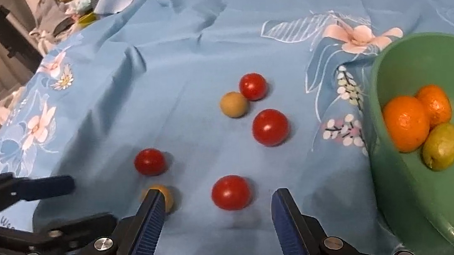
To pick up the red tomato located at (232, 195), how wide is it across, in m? Approximately 0.029 meters.
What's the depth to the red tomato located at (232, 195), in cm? 17.9 centimeters.
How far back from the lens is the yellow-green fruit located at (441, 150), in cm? Around 14.1 centimeters.
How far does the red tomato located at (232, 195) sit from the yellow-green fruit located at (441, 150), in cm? It's about 16.6 centimeters.
